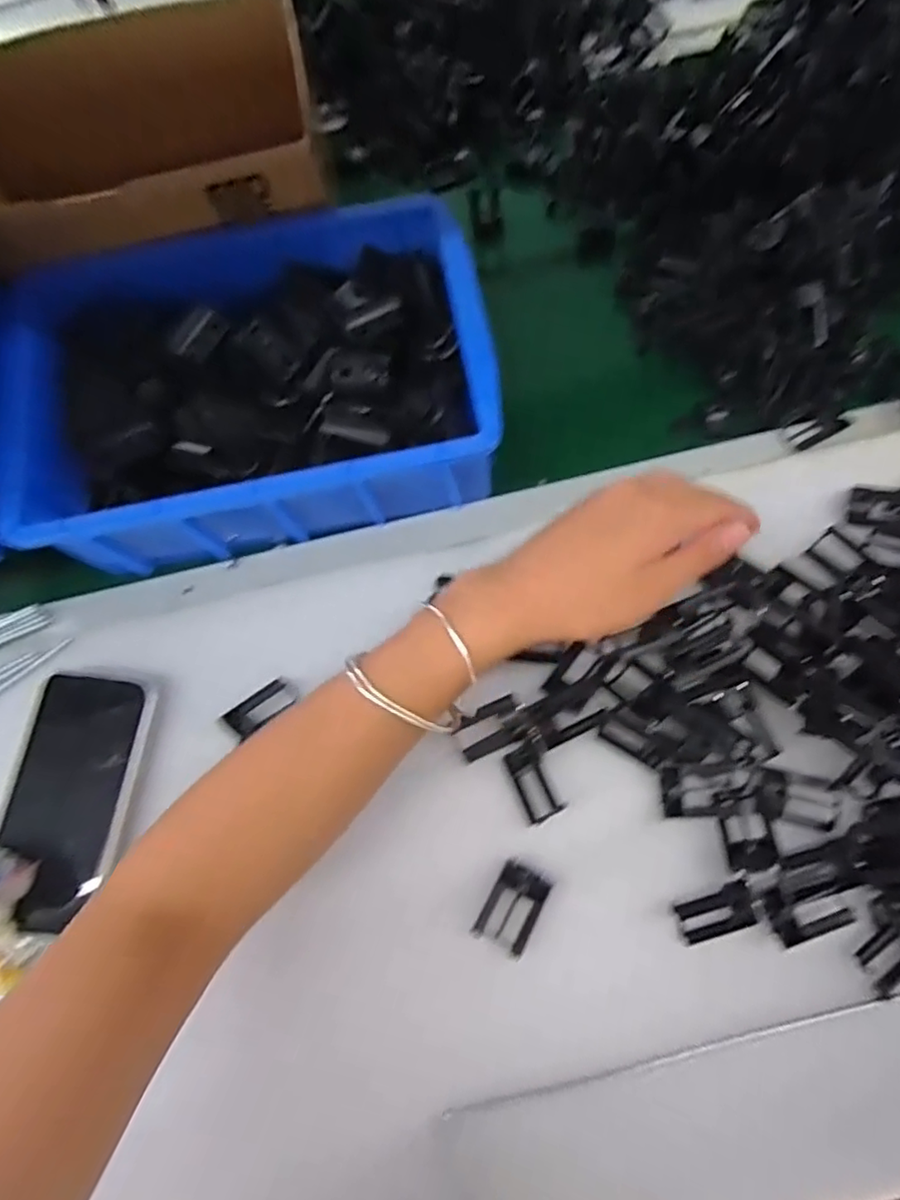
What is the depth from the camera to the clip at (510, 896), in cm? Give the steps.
Edges: (535, 869), (497, 943)
Physical span parallel to the image plane ~ 4.7 cm
Span in the image = sqrt((535 - 497)**2 + (943 - 869)**2) = 83 px
Focal length ~ 600 px
Depth = focal length * physical span / span in the image = 600 * 4.7 / 83 = 34.0 cm
